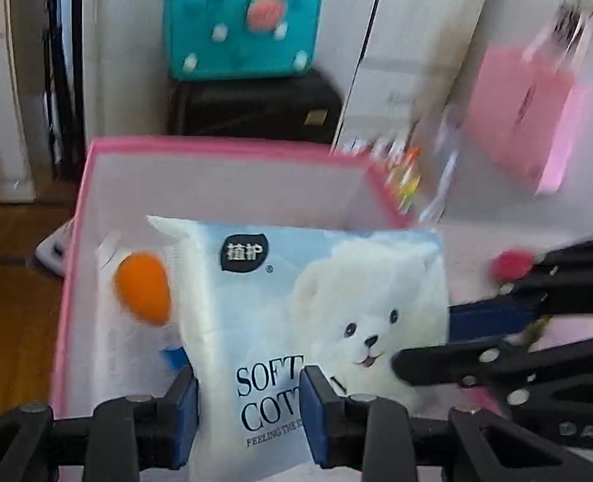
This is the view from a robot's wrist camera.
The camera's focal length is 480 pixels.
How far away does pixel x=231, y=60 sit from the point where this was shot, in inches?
Its depth is about 34.5 inches.
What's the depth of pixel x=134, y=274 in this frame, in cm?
That's 31.1 centimetres.
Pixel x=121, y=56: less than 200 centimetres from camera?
yes
